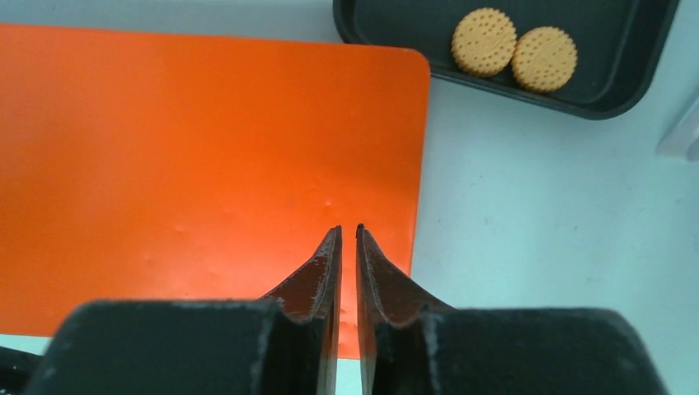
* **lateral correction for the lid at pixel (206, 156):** left
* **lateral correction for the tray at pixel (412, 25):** right
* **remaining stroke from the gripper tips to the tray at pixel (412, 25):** 20 cm
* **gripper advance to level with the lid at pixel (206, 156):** 7 cm
